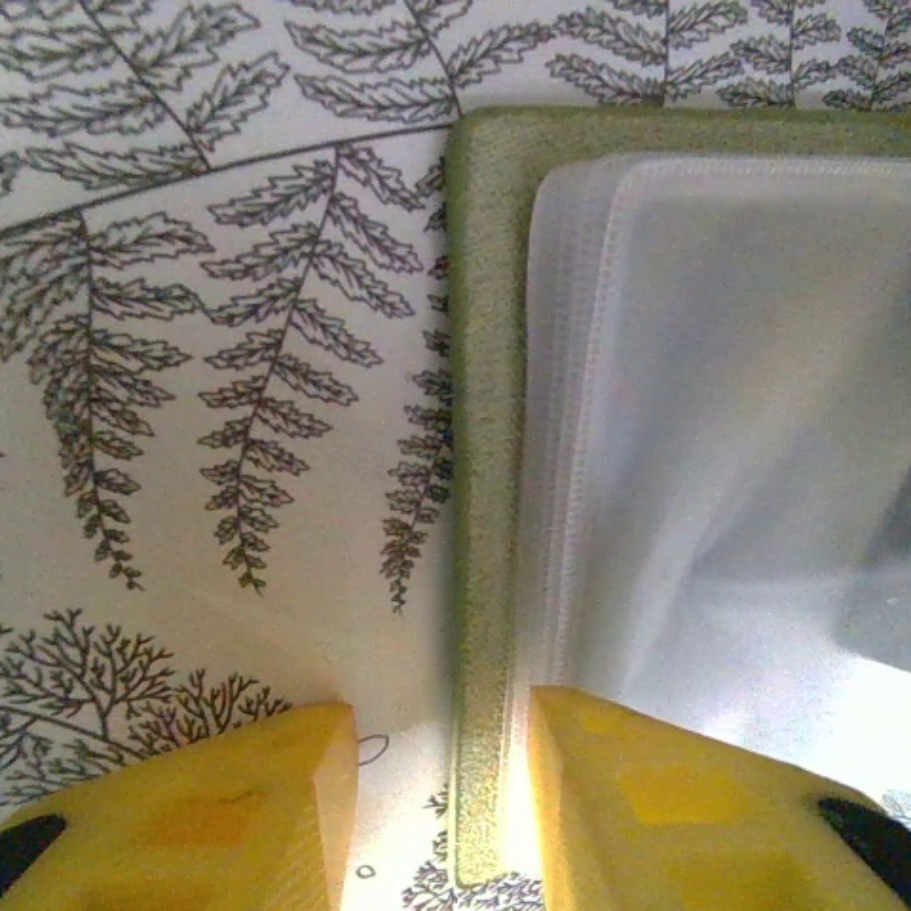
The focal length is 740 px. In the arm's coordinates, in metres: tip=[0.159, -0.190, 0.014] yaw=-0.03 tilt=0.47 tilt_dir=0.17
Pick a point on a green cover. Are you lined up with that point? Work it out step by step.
Green cover: at (505, 147)
Where the gripper would land: (428, 711)
Offset right in the picture ≈ 0.009 m
Offset up in the picture ≈ 0.067 m
Picture right, in the arm's axes = (cos(yaw), sin(yaw)) = (cos(-0.03), sin(-0.03)) = (1.000, -0.030)
Picture up, in the arm's axes = (-sin(yaw), cos(yaw)) = (0.030, 1.000)
Move = offset right * picture right + offset up * picture up = 0.009 * (1.000, -0.030) + 0.067 * (0.030, 1.000) = (0.011, 0.067) m
New position = tip + move = (0.159, -0.190) + (0.011, 0.067) = (0.170, -0.123) m
Distance to move = sqrt(0.011^2 + 0.067^2) = 0.068 m
Lined up (within 0.02 m)? 0.068 >= 0.02, so no
